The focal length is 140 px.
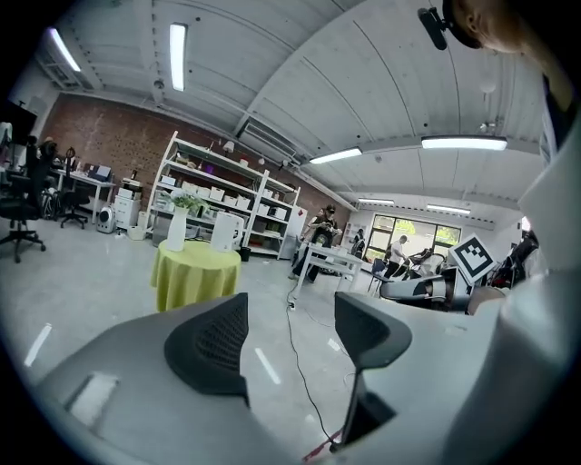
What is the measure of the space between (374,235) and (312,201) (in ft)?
9.43

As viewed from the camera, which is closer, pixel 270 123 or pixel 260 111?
pixel 260 111

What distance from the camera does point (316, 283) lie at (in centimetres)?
257.9

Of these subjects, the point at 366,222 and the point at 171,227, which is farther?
the point at 366,222

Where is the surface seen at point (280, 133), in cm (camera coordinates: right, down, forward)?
(-25.2, -194.3, 239.7)

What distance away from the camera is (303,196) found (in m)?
4.29

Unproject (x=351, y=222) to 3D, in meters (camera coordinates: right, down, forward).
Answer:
(2.483, -0.388, 5.500)

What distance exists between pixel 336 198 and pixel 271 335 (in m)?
4.79

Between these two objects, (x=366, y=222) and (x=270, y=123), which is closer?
(x=270, y=123)

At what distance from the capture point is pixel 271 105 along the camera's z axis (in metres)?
1.84

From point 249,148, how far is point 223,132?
2.277 feet

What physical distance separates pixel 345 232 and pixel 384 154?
373.4cm

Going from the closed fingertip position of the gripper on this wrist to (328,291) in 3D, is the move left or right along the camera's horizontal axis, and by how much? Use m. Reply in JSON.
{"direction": "right", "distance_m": 0.643}

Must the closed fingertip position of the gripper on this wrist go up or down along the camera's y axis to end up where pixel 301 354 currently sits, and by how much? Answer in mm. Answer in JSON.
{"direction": "down", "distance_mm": 927}

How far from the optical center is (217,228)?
2.649 feet

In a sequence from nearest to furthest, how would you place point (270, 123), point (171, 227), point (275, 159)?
point (171, 227)
point (270, 123)
point (275, 159)

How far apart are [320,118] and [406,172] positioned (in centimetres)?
218.2

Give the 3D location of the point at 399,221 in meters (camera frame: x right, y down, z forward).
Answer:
(4.073, -0.385, 4.443)

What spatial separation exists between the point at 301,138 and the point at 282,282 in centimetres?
289.1

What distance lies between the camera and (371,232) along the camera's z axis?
16.474ft

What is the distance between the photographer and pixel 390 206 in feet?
15.18

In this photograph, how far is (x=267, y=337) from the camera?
37.97 inches

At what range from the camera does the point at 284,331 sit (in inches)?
43.03

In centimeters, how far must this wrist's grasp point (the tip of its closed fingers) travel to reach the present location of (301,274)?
172.9

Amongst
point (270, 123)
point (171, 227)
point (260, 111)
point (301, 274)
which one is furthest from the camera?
point (270, 123)

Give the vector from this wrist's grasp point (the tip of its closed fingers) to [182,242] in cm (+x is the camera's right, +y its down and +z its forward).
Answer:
(-58.7, 0.8, 50.1)

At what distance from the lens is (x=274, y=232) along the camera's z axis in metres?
3.35
